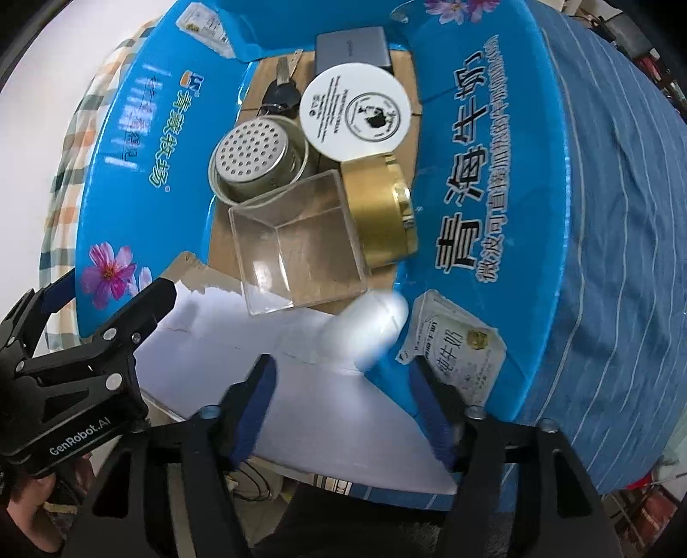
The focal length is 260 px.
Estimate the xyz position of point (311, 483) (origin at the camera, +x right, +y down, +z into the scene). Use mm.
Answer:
(-30, 194, 215)

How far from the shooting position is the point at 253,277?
19.8cm

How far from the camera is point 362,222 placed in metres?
0.118

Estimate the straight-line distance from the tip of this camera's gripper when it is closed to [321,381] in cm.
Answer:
3.0

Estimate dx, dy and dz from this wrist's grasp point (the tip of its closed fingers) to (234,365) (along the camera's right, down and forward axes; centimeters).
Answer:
(-6.5, 0.7, 1.5)

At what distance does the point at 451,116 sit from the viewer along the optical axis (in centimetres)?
13.0

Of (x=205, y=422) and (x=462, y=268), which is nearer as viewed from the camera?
(x=205, y=422)

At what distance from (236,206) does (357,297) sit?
0.101m

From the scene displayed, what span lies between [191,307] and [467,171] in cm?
20.2

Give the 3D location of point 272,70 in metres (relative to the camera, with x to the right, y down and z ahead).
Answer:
(-0.065, -0.211, 0.179)

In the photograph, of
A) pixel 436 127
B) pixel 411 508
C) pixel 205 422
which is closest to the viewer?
pixel 205 422

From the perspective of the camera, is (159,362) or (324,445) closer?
(324,445)

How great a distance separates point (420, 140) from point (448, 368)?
156mm

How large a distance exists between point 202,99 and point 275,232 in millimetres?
140

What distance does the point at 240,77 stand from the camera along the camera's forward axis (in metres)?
0.173

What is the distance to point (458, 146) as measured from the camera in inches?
4.91

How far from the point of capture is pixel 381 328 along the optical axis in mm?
164

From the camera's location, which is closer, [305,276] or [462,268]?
[462,268]

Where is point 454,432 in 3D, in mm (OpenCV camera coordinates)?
(34, 42, 65)

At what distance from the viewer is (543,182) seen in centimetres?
6.7

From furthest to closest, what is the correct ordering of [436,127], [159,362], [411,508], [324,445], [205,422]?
1. [411,508]
2. [436,127]
3. [159,362]
4. [324,445]
5. [205,422]

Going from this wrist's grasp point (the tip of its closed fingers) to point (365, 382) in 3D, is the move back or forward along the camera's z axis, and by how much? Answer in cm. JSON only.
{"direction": "forward", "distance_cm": 2.6}

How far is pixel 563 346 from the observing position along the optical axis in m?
0.151

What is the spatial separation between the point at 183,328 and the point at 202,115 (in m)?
0.173

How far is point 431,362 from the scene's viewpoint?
0.125m

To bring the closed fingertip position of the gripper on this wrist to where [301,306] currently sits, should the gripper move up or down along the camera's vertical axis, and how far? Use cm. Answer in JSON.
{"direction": "up", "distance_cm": 2.6}

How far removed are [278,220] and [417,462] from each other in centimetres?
17.6
